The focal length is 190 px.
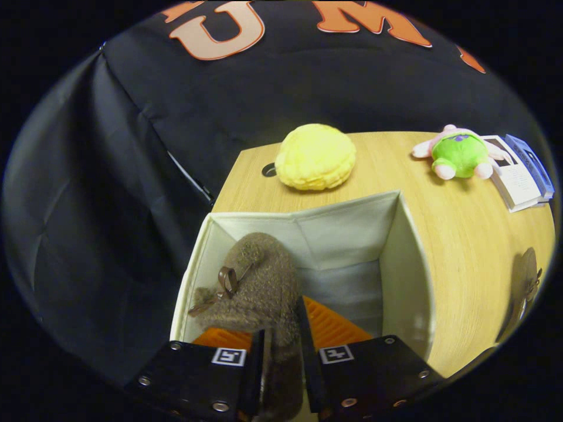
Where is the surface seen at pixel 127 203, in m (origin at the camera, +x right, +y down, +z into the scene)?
(-0.532, -0.037, 0.510)

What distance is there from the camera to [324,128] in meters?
0.355

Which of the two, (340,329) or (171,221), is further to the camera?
(171,221)

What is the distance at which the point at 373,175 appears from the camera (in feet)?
1.236

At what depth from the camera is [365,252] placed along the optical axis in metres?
0.226

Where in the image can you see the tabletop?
(474, 234)

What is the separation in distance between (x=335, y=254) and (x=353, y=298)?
0.083 metres

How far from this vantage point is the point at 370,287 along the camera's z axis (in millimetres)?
229

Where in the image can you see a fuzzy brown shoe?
(254, 281)

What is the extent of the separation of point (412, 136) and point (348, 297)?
0.510m

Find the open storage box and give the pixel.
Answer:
[409,258]

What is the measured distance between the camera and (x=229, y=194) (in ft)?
1.633

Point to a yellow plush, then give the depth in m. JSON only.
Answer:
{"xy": [316, 156], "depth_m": 0.322}

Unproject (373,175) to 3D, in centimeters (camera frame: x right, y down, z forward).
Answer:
(19.9, -8.9, 37.6)

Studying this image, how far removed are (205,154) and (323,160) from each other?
1.945 feet

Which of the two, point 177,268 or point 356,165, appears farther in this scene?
point 177,268

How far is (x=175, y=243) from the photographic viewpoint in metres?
0.674

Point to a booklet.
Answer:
(524, 173)

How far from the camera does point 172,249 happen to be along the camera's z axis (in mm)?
671

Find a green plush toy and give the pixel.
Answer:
[458, 153]

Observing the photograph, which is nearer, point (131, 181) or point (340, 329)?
point (340, 329)

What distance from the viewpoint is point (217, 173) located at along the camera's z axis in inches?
32.55

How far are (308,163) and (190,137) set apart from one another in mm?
578
